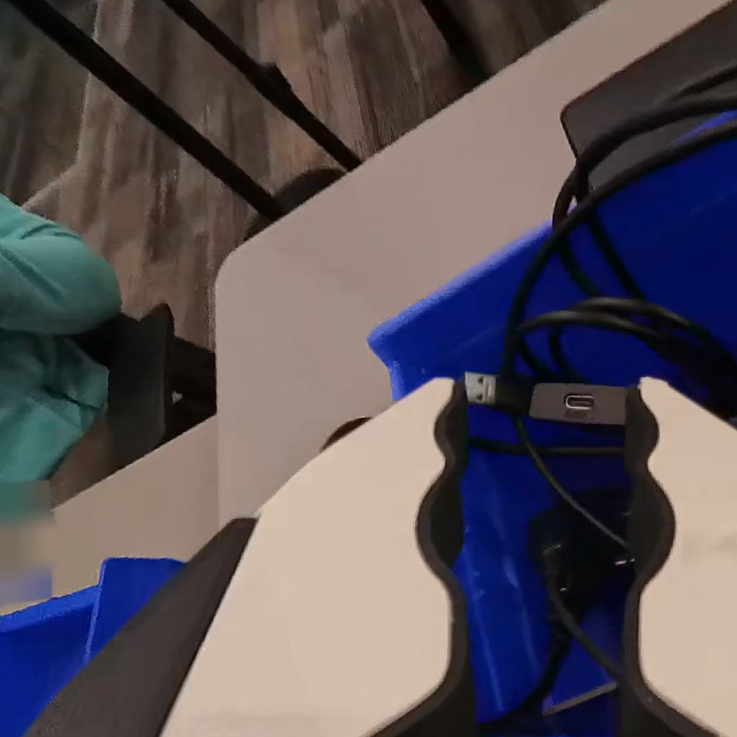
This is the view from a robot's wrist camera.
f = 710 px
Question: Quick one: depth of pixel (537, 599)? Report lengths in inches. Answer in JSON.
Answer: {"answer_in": 9.6}

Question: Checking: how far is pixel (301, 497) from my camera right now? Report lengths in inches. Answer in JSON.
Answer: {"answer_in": 3.9}

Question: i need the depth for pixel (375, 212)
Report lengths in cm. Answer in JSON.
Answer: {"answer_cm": 48.8}

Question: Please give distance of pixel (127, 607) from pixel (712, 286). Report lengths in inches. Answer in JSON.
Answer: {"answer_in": 16.9}

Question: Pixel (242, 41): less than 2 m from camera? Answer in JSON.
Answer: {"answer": false}

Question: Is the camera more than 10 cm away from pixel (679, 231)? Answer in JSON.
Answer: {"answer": true}

